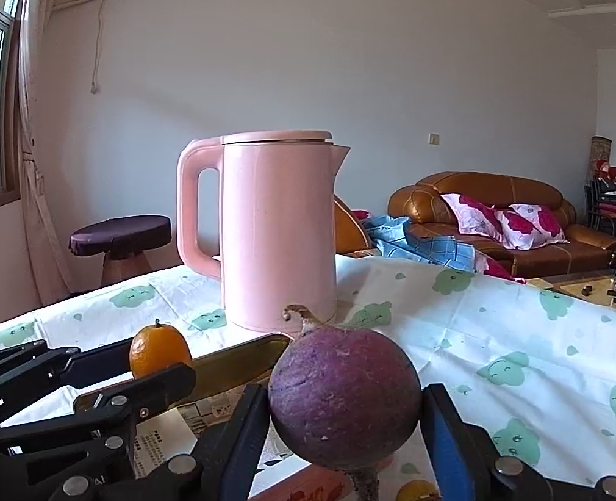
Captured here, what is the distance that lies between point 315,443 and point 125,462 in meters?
0.071

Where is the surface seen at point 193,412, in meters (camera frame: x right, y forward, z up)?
(-0.098, 0.283, -0.132)

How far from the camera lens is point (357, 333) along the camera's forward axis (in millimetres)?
107

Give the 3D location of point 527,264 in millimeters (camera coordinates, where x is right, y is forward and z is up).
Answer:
(1399, 2112, -59)

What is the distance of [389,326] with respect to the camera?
1.409 ft

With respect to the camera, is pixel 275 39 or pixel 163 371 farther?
pixel 275 39

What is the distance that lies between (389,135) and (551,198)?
5.585 ft

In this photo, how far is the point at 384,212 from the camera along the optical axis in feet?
9.306

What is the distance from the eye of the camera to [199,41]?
7.053 ft

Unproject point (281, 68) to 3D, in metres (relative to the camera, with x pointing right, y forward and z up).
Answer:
(-0.202, 2.363, 1.254)

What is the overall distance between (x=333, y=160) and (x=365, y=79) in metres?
2.478

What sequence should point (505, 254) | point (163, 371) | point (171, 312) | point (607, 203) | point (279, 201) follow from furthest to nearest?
point (607, 203)
point (505, 254)
point (171, 312)
point (279, 201)
point (163, 371)

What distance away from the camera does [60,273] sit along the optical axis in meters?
1.994

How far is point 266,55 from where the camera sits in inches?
90.94

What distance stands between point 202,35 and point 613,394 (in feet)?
8.751

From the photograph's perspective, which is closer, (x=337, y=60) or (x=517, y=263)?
(x=517, y=263)

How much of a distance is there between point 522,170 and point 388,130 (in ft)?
5.018

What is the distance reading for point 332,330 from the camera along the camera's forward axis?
0.110 meters

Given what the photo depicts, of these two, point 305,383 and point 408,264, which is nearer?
point 305,383

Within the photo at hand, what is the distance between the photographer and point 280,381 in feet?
0.339

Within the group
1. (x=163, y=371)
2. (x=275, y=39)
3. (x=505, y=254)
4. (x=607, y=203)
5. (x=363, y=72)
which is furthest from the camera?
(x=607, y=203)

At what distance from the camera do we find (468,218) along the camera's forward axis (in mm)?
2311

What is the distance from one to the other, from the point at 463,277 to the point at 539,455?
0.841 ft
